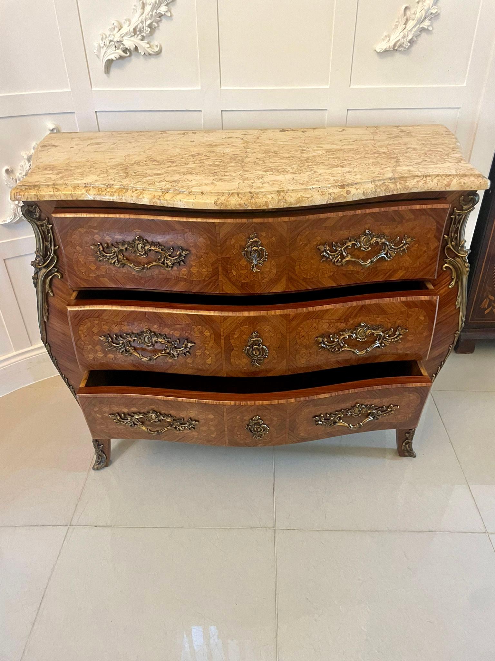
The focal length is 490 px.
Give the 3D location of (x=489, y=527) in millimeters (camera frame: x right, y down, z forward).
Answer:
(727, 590, 1467)

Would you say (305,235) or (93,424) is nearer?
(305,235)

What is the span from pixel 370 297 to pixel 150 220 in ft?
2.00

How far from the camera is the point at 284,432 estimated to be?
148 centimetres

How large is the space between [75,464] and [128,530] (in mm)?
342

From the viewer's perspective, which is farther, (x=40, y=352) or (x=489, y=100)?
(x=40, y=352)

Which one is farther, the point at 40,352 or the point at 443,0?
the point at 40,352

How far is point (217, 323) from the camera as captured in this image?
1.29 meters

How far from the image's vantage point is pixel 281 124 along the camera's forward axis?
162 centimetres

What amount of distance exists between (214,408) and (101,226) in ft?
1.92

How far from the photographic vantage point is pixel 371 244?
1.23m

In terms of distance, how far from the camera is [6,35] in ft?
4.73

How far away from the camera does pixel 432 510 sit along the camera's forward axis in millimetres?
1513

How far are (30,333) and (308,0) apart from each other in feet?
4.92

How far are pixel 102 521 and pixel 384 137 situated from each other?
143 centimetres

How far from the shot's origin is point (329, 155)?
1.30m

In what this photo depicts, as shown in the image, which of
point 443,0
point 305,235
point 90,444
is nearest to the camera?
point 305,235

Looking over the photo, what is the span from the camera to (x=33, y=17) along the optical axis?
1430 mm

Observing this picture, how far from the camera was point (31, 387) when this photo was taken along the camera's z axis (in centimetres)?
200

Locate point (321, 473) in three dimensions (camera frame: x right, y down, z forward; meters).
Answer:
(0.25, 0.48, 1.63)

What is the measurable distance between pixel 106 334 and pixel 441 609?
115cm

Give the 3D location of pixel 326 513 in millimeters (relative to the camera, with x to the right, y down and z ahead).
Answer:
(244, 564, 1514)

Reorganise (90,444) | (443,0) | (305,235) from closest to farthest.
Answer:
(305,235) → (443,0) → (90,444)
